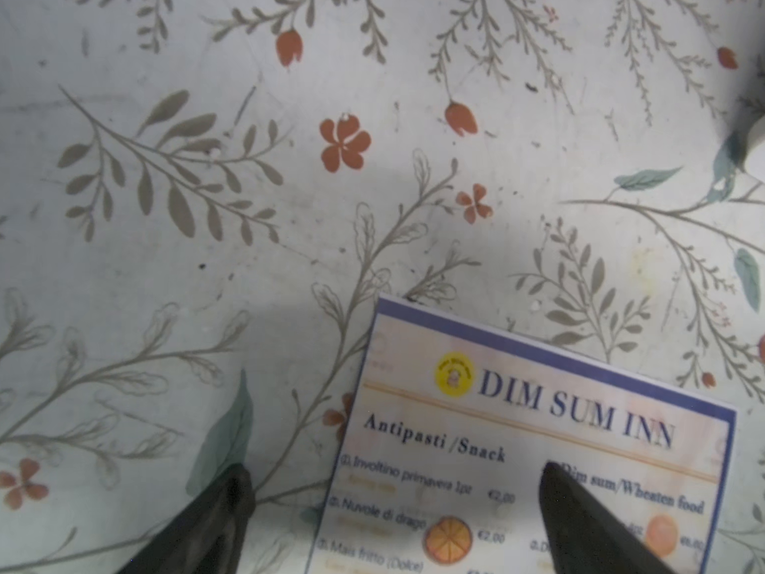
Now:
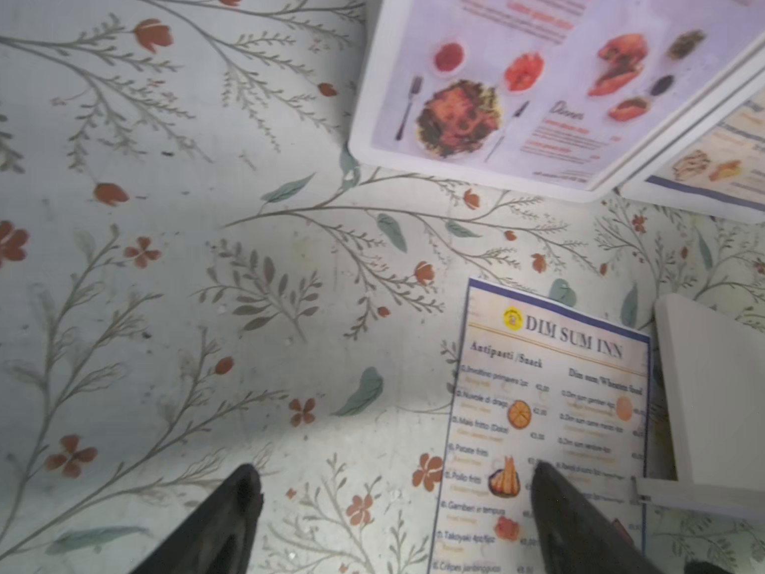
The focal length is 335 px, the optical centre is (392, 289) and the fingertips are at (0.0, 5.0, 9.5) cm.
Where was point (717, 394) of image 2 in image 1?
out of view
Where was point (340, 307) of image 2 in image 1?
[661, 354]
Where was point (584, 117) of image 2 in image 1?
out of view
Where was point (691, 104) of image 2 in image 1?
out of view
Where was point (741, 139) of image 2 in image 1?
out of view
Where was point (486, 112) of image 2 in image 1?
out of view
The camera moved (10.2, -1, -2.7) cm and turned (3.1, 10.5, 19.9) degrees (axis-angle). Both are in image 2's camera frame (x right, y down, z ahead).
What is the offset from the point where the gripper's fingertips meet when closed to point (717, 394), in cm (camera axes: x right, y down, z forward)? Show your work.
In image 1: out of view, so can't triangulate
Estimated depth ≈ 22.3 cm
Right of the camera ≈ 21.8 cm
Down from the camera ≈ 6.6 cm
From the fingertips = (right, down, depth) - fingertips = (21.8, 6.6, 22.3) - (0.0, 5.0, 9.5) = (21.8, 1.6, 12.8) cm
Would the fingertips close on that exact spot? no
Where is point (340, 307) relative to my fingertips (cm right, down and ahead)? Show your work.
In image 1: (661, 354)
Lens distortion: small
Without the rotation = (661, 354) rotated by (-3.1, -10.5, -19.9) degrees = (582, 289)
Parallax in x = 582 - 340 = 242 px
Pixels from centre = 582 - 392 = 190 px
Depth = (focal length × move right - pixels from centre × move ahead) / parallax = (335 × 10.2 - 190 × (-2.7)) / 242 = (3417 - (-513)) / 242 = 3930 / 242 = 16.2 cm
Right of the camera = (x - centre x) × depth / focal length = (340 - 392) × 16.2 / 335 = -2.5 cm
Down from the camera = (y - centre y) × depth / focal length = (307 - 289) × 16.2 / 335 = 0.9 cm
From the fingertips = (right, down, depth) - fingertips = (-2.5, 0.9, 16.2) - (0.0, 5.0, 9.5) = (-2.5, -4.1, 6.7) cm
Would the fingertips close on that exact spot? no
